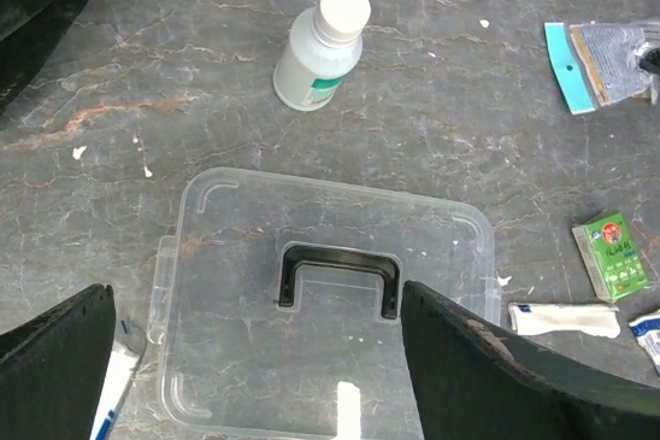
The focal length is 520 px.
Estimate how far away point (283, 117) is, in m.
0.373
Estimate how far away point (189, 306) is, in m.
0.345
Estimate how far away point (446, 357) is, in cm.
11.3
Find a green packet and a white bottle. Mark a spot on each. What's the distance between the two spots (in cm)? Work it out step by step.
Green packet: at (610, 256), depth ~ 37.5 cm
White bottle: at (326, 45), depth ~ 30.0 cm
Gap in the image plane ~ 24.9 cm
Depth gap = 37.5 - 30.0 = 7.5 cm
Total distance = sqrt(gap in the image plane**2 + depth gap**2) = sqrt(24.9**2 + 7.5**2) = 26.0 cm
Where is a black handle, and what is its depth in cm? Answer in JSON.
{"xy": [301, 253], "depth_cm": 33.5}
